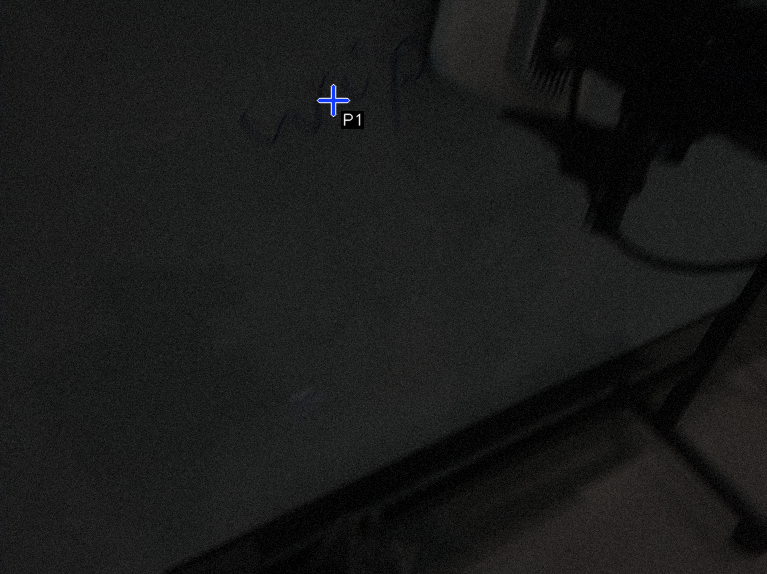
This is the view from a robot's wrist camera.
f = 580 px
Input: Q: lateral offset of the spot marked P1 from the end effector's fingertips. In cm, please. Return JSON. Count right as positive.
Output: {"right_cm": -4.6}
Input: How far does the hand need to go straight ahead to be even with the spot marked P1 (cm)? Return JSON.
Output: {"value_cm": 30.4}
